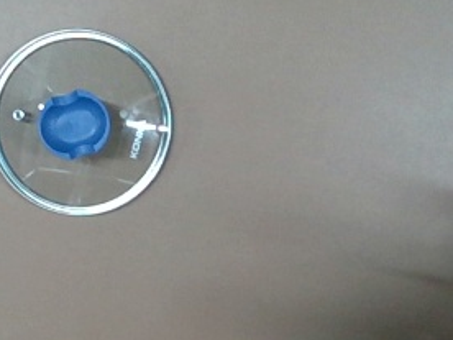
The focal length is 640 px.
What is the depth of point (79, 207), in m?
0.611
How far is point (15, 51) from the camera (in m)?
0.588
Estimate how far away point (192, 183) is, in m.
0.609
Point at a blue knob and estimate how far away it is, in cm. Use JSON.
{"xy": [76, 119], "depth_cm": 54.9}
